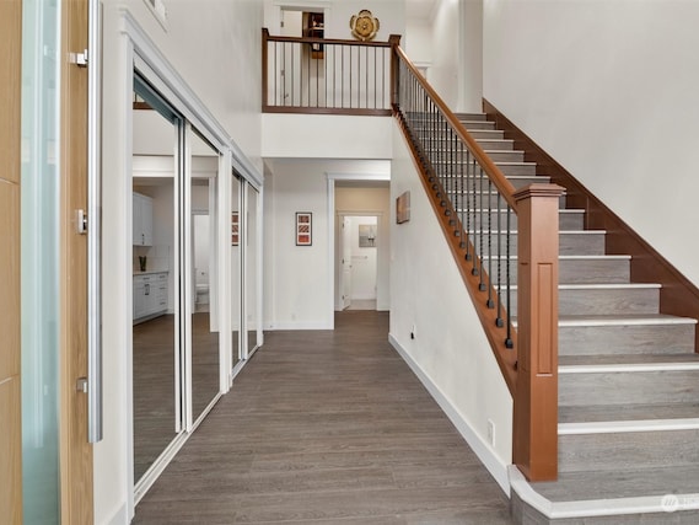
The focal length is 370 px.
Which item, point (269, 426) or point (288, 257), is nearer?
point (269, 426)

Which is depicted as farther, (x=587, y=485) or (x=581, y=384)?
(x=581, y=384)

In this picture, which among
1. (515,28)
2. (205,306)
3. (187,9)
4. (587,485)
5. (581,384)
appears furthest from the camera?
(515,28)

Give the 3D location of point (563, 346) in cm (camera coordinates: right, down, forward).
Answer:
(126, 49, 217)

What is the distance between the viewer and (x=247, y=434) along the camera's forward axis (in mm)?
2544

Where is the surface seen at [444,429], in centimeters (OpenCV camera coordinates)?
(65, 115, 256)

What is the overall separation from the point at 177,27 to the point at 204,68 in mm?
462

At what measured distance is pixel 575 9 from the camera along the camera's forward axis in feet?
10.3

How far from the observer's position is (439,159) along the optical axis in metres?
3.30

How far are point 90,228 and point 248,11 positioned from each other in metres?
3.79

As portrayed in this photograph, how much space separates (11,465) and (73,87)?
3.97 ft

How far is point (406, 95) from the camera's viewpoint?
4.53 metres

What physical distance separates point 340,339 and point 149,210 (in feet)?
11.8

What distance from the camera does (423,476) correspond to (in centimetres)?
204

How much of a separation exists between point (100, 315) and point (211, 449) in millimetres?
1390

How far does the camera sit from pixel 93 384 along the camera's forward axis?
1334 millimetres

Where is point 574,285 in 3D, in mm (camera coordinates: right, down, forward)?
(1504, 156, 2460)

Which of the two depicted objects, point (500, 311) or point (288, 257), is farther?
point (288, 257)

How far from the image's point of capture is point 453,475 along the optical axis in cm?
205

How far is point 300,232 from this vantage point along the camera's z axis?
20.0 ft

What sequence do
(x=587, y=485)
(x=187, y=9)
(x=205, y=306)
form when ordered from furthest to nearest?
(x=205, y=306)
(x=187, y=9)
(x=587, y=485)

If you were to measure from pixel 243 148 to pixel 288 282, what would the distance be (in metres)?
2.68

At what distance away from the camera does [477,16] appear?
6117mm
